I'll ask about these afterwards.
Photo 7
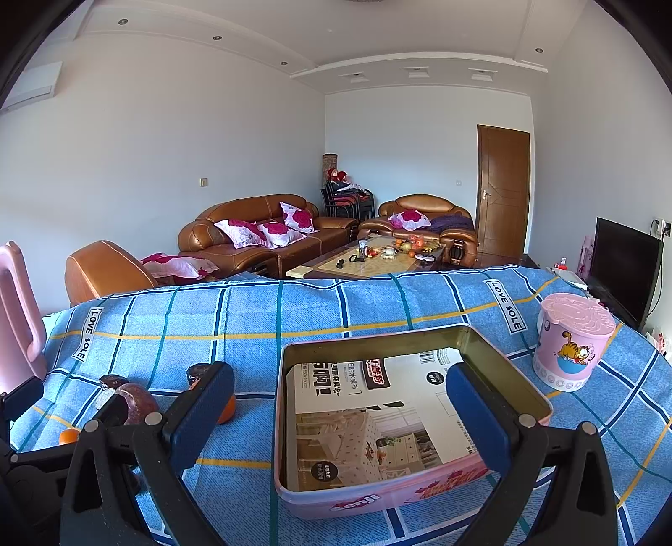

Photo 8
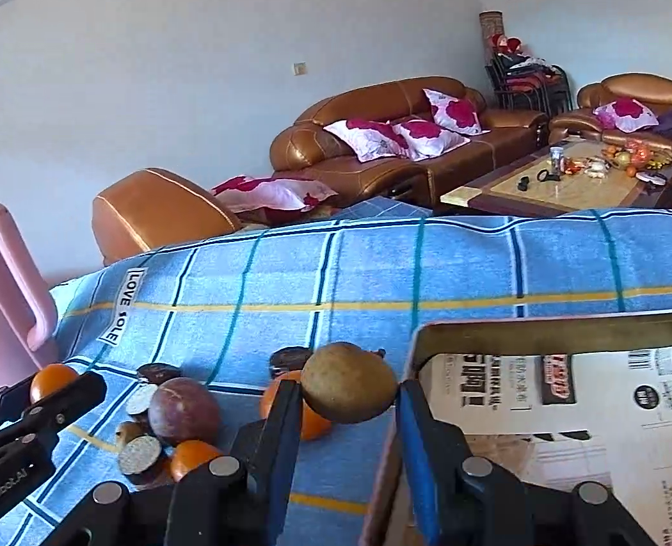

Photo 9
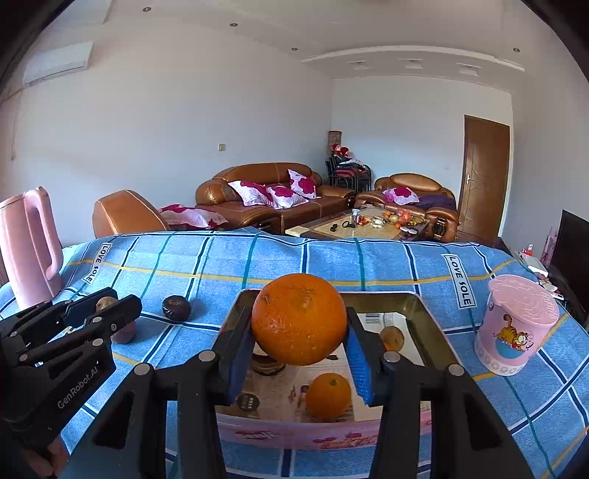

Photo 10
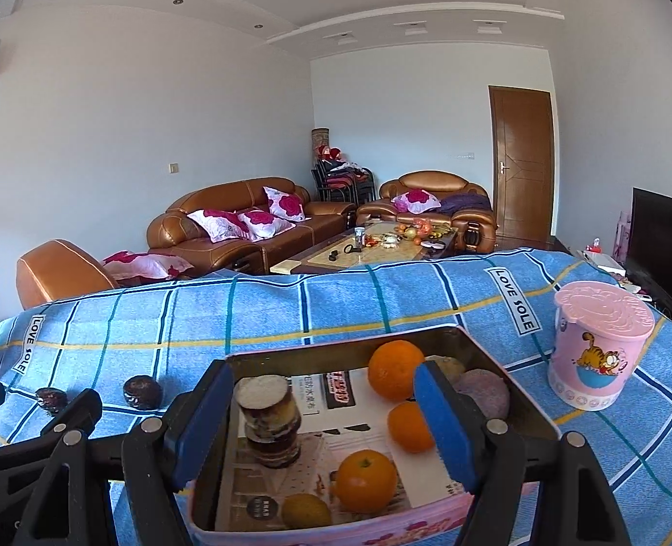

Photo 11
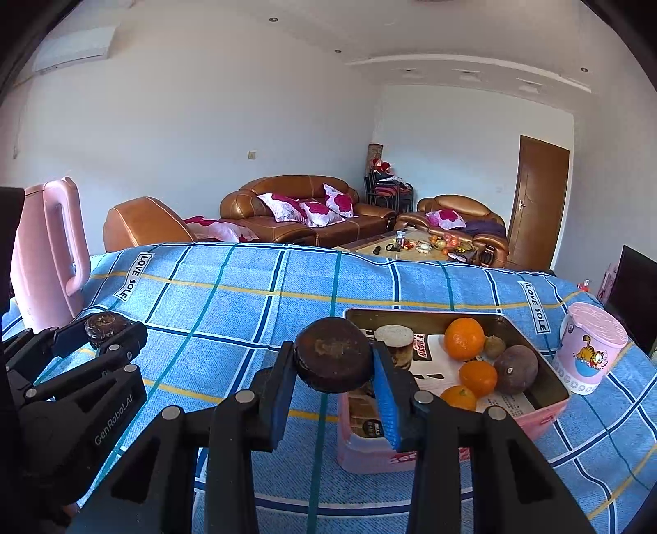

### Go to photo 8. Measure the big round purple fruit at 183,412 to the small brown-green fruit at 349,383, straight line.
About 15.3 cm

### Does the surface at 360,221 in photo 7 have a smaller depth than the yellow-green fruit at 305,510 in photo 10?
Nope

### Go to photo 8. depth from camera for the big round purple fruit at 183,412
About 21.7 cm

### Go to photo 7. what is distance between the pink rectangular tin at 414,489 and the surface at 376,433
About 7.5 cm

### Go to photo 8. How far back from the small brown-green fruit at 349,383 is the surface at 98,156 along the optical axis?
About 177.1 cm

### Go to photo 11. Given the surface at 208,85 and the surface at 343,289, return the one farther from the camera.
The surface at 208,85

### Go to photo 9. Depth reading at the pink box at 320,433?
About 10.5 cm

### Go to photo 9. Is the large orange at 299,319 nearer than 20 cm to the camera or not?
Yep

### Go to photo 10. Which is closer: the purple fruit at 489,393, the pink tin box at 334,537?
The pink tin box

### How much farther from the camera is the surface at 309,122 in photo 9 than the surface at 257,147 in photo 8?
101.8 cm

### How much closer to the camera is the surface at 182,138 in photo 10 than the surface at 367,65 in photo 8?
45.1 cm

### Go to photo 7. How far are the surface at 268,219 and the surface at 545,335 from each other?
About 286.2 cm

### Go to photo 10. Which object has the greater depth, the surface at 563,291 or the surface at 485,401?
The surface at 563,291

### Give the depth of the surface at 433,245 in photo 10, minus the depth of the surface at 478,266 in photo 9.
143.1 cm

